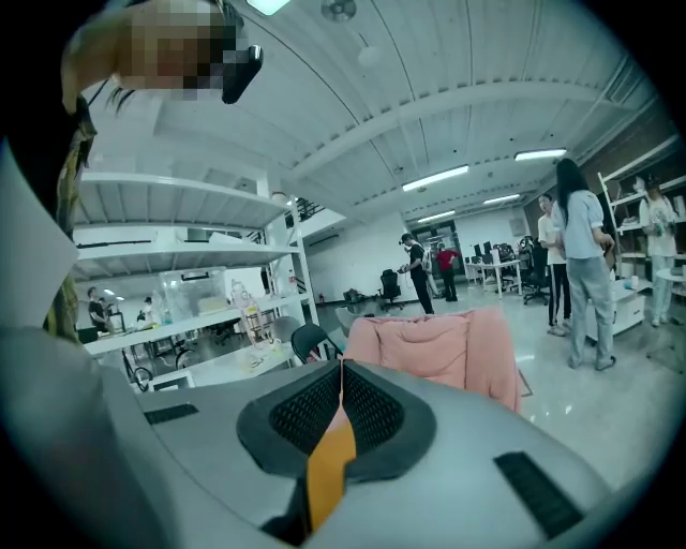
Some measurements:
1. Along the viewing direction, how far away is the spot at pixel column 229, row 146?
I'd say 1.34 m.
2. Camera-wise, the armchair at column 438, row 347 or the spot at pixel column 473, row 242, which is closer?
The armchair at column 438, row 347, it seems.
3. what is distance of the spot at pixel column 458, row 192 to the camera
3.75 m, roughly.
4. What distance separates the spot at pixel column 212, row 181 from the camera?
The camera is 2.47 m from the spot at pixel column 212, row 181.
